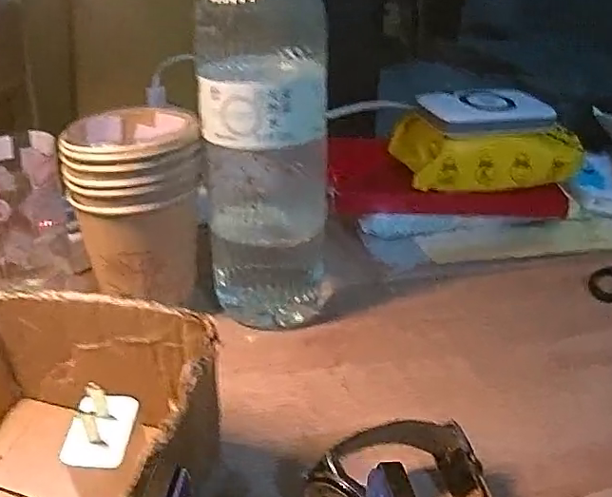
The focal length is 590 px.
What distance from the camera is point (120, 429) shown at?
0.631ft

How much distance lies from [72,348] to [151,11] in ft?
0.897

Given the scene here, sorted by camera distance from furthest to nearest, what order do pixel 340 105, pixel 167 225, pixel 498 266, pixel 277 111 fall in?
pixel 340 105 → pixel 498 266 → pixel 167 225 → pixel 277 111

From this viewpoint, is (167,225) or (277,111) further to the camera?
(167,225)

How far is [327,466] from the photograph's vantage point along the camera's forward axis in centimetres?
19.4

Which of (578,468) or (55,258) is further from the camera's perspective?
(55,258)

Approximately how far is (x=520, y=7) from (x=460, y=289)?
1.202 feet

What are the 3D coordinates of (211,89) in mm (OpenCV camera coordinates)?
(-43, -74, 263)

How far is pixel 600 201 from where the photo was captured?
433mm

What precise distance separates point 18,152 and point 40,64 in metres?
0.140

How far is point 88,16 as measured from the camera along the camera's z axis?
1.310 feet

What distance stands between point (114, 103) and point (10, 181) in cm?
18.2

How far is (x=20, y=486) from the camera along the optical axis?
0.215 m

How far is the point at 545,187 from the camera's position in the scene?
1.373 feet

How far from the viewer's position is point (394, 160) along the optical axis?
1.459ft

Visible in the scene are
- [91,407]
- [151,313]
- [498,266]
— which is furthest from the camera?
[498,266]

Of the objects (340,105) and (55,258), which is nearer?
(55,258)

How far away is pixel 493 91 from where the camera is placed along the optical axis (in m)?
0.428

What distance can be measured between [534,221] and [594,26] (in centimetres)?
33.3

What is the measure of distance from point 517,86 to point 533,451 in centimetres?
45.8

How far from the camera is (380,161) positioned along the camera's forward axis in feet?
1.452

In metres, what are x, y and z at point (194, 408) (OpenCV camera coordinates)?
(-0.038, 0.054, 0.192)

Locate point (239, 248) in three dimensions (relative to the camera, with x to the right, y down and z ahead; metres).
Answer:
(-0.035, 0.000, 0.305)
